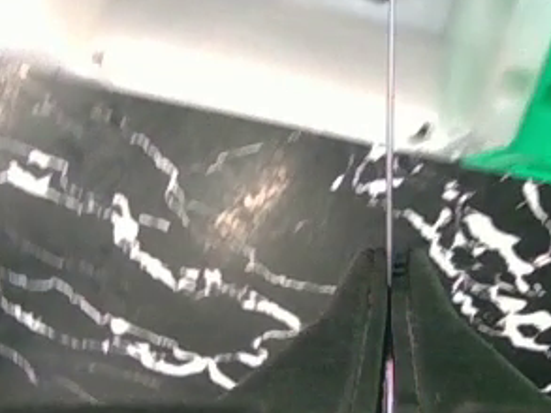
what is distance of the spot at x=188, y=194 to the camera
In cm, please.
It's roughly 31 centimeters from the lens.

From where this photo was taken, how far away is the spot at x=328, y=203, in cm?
Close to 31 centimeters.

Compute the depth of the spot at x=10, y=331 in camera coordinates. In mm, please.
It's about 375 millimeters away.

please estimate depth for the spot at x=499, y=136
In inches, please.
The spot at x=499, y=136 sits about 7 inches away.

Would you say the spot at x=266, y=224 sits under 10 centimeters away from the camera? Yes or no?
No

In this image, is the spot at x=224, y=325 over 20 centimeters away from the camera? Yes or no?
Yes

